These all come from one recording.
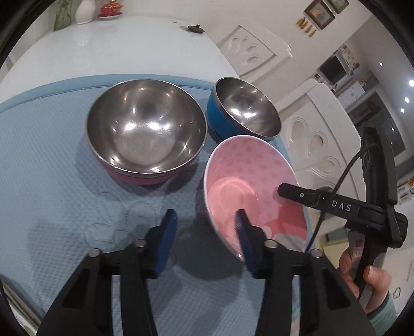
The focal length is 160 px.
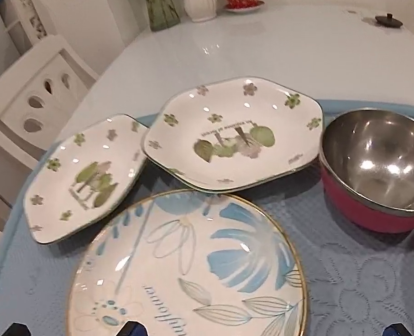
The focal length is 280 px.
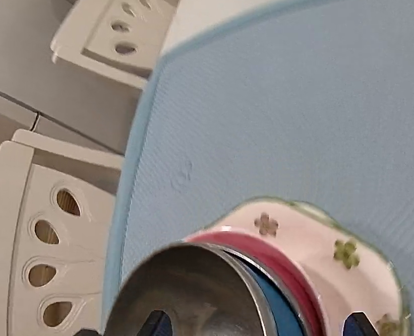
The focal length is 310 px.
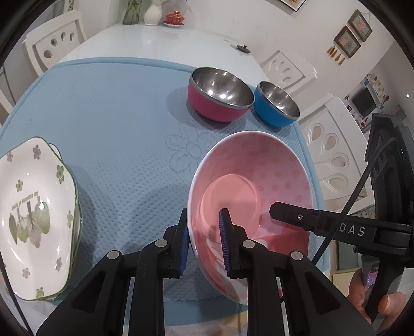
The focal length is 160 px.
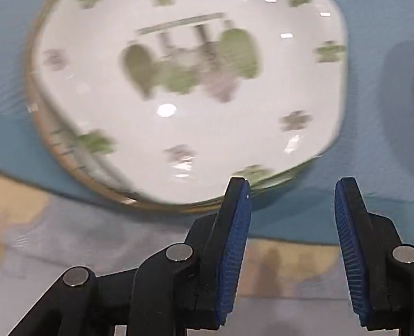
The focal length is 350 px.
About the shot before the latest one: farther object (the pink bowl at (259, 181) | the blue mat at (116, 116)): The blue mat.
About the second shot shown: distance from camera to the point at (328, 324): 15.9 cm.
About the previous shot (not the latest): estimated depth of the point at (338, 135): 31.8 cm.
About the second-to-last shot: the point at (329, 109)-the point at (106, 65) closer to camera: The point at (106, 65).
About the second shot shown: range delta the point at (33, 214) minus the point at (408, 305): 15.0 cm.
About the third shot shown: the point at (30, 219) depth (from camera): 38.4 cm.
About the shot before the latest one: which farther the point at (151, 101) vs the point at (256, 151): The point at (151, 101).
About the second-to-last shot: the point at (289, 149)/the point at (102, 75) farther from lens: The point at (102, 75).
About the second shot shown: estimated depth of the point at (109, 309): 21.1 cm.
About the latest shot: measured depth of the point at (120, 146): 16.3 cm.
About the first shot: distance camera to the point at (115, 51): 23.2 cm.
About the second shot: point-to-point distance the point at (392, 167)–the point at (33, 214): 38.8 cm.
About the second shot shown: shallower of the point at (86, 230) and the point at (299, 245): The point at (299, 245).
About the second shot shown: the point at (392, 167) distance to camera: 20.6 cm.
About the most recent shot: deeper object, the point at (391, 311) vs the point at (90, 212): The point at (90, 212).
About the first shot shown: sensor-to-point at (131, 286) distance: 4.6 cm.
